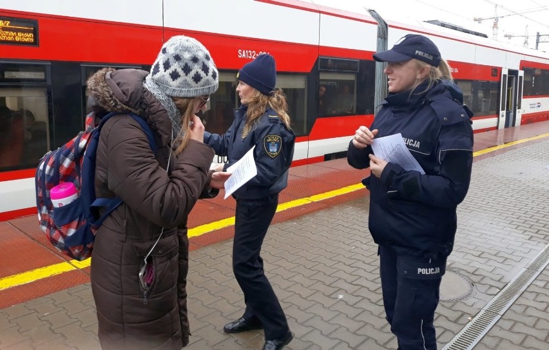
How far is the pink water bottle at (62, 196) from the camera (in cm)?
173.5
